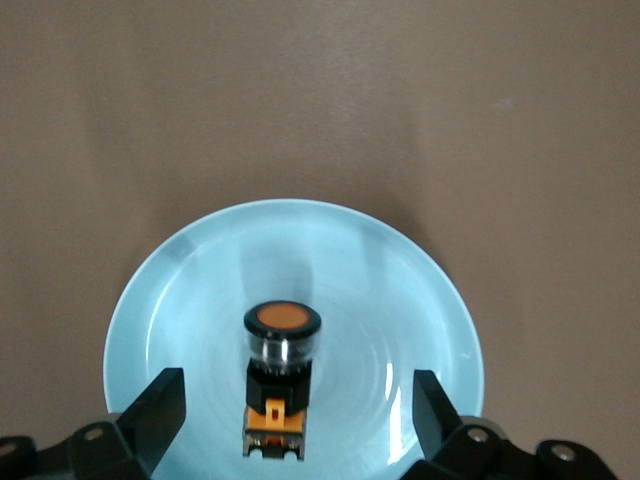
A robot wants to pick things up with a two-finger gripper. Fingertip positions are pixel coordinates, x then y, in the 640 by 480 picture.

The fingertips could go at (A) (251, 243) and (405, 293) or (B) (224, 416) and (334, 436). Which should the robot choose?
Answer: B

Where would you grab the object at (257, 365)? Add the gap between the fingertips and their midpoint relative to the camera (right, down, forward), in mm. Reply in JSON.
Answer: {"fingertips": [[232, 367], [335, 372]], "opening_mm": 52, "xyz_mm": [-20, 63, 194]}

